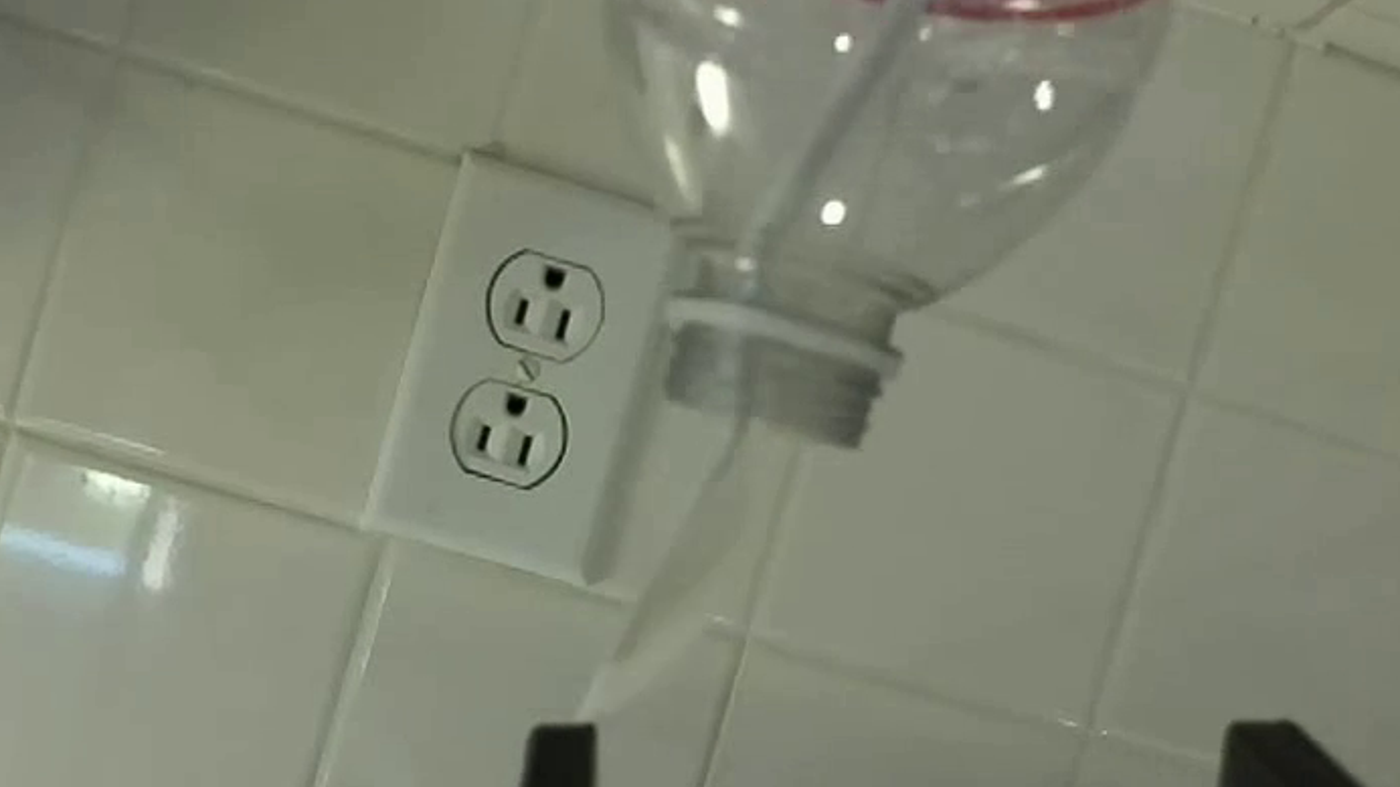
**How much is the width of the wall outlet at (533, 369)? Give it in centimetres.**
7.0 centimetres.

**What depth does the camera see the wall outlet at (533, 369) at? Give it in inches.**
17.1 inches.

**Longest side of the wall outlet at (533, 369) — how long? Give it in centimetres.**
11.1 centimetres.

